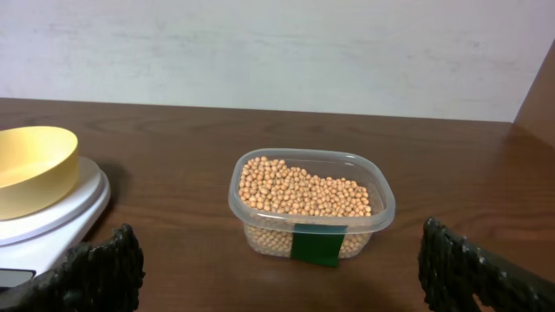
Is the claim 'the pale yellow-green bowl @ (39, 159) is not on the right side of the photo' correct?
yes
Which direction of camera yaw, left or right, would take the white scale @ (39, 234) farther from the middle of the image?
right
